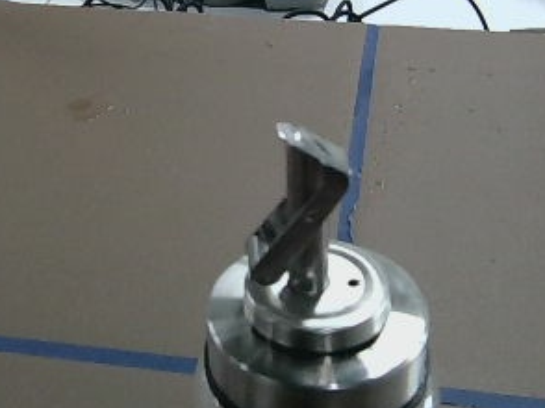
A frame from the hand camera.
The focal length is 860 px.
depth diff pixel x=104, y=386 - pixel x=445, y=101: -0.22 m.
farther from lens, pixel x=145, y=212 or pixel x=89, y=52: Pixel x=89, y=52.
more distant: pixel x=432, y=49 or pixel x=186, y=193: Pixel x=432, y=49.
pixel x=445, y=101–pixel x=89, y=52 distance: 0.28 m.
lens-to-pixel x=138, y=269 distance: 0.46 m.
